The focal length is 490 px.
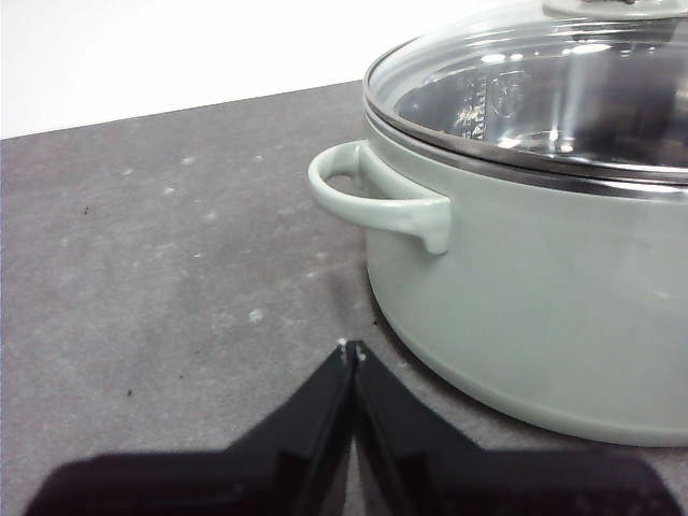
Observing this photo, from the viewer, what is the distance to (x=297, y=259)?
14.77 inches

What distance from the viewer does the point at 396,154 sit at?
0.202m

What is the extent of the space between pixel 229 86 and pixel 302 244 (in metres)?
0.432

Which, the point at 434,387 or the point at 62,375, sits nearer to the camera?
the point at 434,387

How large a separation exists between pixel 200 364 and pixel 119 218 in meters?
0.227

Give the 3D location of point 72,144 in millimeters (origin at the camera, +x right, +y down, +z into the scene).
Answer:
(-359, -147, 631)

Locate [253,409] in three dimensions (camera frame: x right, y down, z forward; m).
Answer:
(-0.053, 0.081, 0.263)

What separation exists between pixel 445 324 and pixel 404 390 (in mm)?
123

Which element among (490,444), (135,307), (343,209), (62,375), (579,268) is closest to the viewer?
(579,268)

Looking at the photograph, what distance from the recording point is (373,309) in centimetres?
32.0

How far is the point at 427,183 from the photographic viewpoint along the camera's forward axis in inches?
7.42

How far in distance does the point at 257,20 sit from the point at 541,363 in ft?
2.134

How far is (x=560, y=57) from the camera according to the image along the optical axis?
1.055 feet

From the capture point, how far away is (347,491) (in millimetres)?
219

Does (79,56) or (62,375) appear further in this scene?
(79,56)

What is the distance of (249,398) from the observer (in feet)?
0.885

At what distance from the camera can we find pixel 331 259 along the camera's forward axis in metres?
0.371
